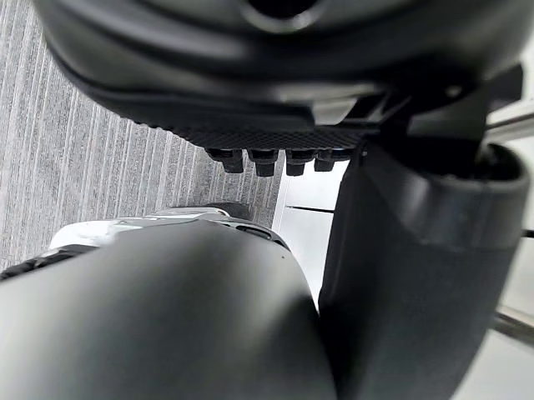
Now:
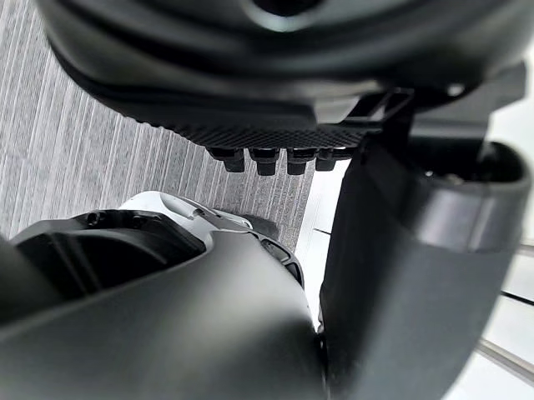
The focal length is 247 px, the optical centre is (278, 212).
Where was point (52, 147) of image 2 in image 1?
[6, 133]
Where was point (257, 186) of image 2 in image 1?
hidden
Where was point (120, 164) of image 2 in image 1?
[77, 148]
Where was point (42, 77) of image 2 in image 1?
out of view
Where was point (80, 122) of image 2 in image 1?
[33, 106]
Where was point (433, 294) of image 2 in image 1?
moved
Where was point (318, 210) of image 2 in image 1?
[289, 187]
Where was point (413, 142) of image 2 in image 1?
on the gripper
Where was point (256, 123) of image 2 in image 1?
on the gripper
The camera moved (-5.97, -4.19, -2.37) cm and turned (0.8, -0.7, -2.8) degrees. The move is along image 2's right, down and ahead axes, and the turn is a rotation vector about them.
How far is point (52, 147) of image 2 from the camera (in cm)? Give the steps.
Same point in image 1: (6, 133)
Lens distortion: too large to triangulate
Depth by eye ≈ 52.1 cm
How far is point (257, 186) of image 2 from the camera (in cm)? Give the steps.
Same point in image 1: hidden, so can't triangulate
Depth by eye ≈ 62.9 cm
